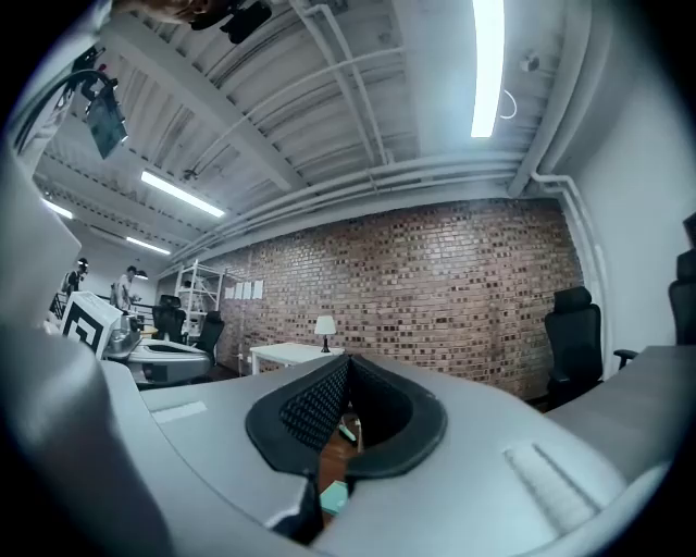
**What is the distance between the camera and pixel (326,230)? Reply in plain English.**
215 cm or so.

**What is the distance between the camera and pixel (372,322)? Reply in plain English.**
167 cm or so.

**What is the distance between the camera and pixel (289,288)? Reply in plain English.**
213 cm or so.

**What is the distance between the camera and pixel (276,231)? Reply in plain English.**
248 cm or so.

**What is the distance between the camera and pixel (432,139)? Reply in plain English.**
118 cm or so.

**What is the distance between the camera and pixel (262,281)? Reply in plain English.**
236 cm or so.

**Judging from the image, how far is pixel (289,288) from pixel (326,230)? Reply in plain English.**
Somewhere around 94 cm.

**Let me know the depth of pixel (317,155). Reply in plain English.**
Close to 170 cm.

